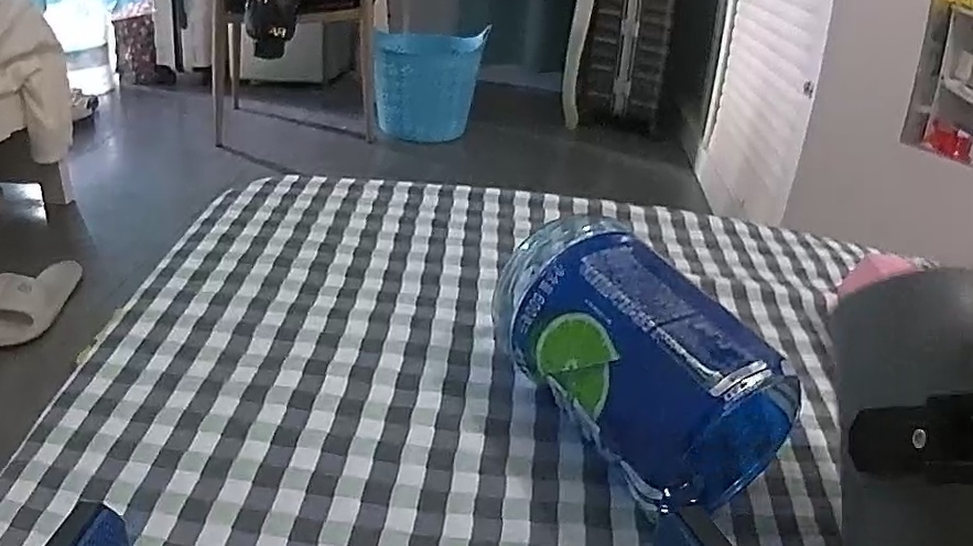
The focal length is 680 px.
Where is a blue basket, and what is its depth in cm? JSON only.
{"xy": [428, 74], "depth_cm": 186.6}
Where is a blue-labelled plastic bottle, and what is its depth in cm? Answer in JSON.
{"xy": [667, 382], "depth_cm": 18.9}
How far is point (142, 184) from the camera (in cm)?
170.5
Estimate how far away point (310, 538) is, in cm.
20.5
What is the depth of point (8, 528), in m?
0.195
